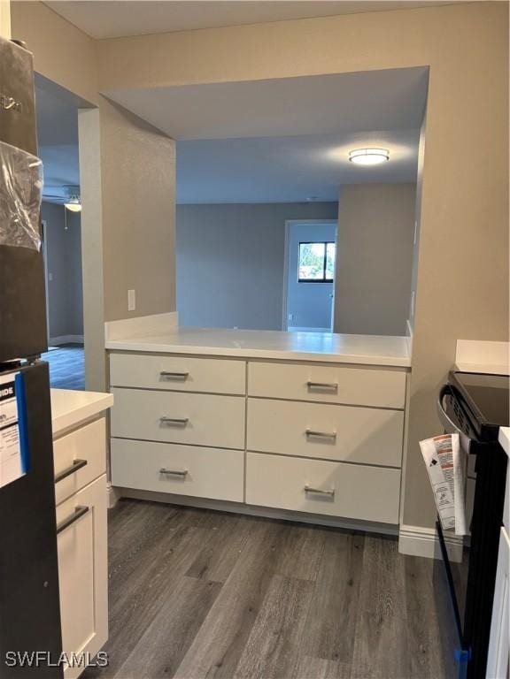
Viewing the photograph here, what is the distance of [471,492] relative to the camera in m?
1.16

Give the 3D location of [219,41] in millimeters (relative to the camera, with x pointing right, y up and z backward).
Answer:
(-157, 1305, -2092)

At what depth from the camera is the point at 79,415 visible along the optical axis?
1.18 meters

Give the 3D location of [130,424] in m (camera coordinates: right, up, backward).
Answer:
(-0.64, -0.44, -2.47)

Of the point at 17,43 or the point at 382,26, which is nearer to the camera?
the point at 17,43

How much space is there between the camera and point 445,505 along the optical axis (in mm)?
1273

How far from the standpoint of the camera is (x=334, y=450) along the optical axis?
2209 mm

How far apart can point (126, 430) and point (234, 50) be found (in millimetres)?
1868

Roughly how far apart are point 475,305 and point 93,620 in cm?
176

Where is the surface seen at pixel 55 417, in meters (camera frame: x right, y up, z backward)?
(-0.46, -0.18, -1.10)

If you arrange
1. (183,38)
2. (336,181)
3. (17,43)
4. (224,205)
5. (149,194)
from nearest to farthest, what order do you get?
(17,43) → (183,38) → (149,194) → (336,181) → (224,205)

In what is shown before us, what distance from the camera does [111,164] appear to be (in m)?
2.38

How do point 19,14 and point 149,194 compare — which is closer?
point 19,14

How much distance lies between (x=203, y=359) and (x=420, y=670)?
1.47 m

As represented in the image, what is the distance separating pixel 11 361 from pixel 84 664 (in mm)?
969

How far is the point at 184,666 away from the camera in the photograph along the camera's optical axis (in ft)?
4.86

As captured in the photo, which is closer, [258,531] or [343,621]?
[343,621]

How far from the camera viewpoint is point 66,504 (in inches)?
46.0

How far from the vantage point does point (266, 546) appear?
7.11ft

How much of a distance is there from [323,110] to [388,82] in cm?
39

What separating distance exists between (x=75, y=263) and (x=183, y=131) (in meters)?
5.69

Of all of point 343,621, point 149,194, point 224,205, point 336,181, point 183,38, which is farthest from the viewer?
point 224,205

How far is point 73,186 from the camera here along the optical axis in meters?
6.09
